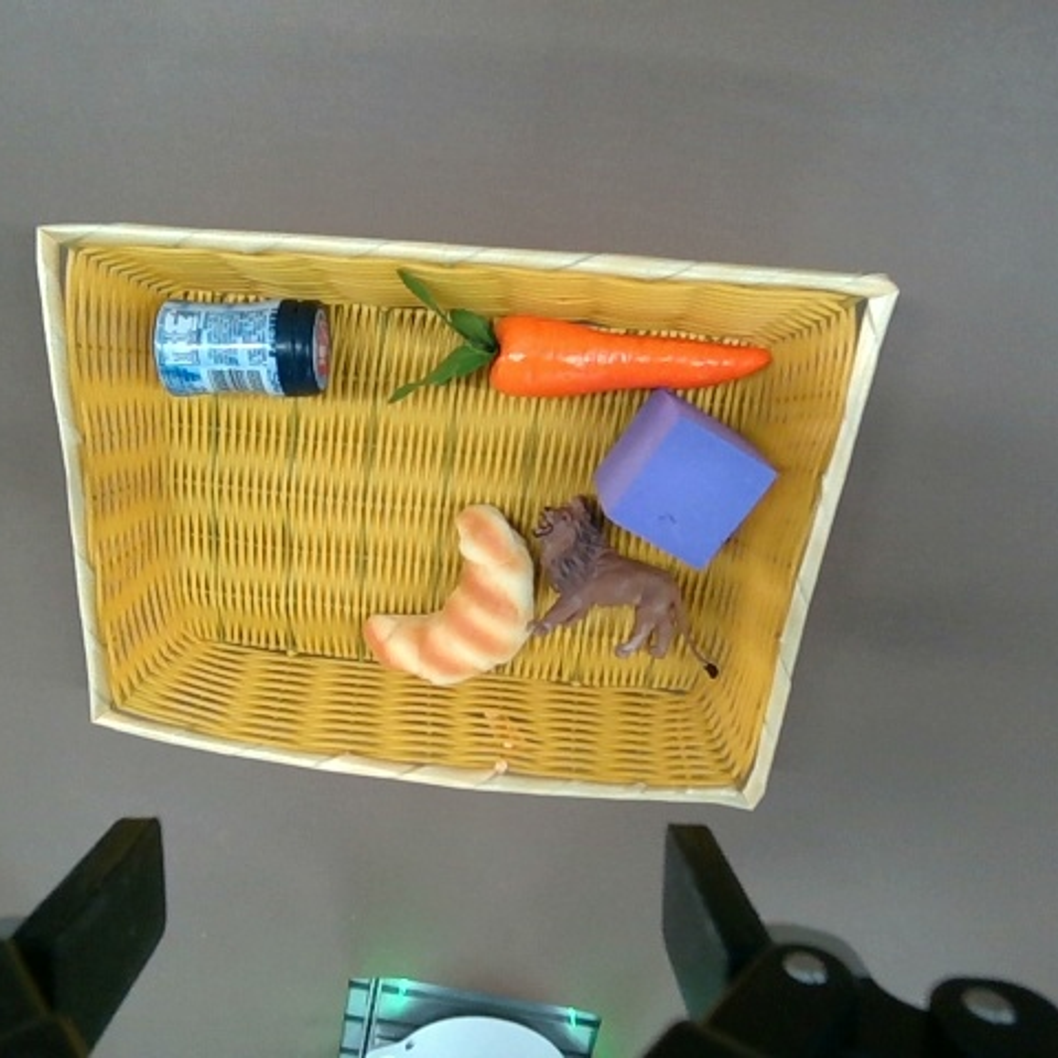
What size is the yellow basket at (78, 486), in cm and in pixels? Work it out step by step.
Physical size ≈ 38.4 cm
Edge pixels: (66, 488), (825, 542)
Apparent size = √((825 - 66)² + (542 - 488)²) = 761 px
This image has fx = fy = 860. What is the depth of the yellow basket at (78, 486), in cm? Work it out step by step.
Distance = focal length · physical size / apparent size = 860 · 38.4 / 761 = 43.4 cm
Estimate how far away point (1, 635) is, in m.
0.548
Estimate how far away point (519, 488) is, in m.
0.483
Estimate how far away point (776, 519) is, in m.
0.447
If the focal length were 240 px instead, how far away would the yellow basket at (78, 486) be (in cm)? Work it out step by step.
Distance = focal length · physical size / apparent size = 240 · 38.4 / 761 = 12.1 cm
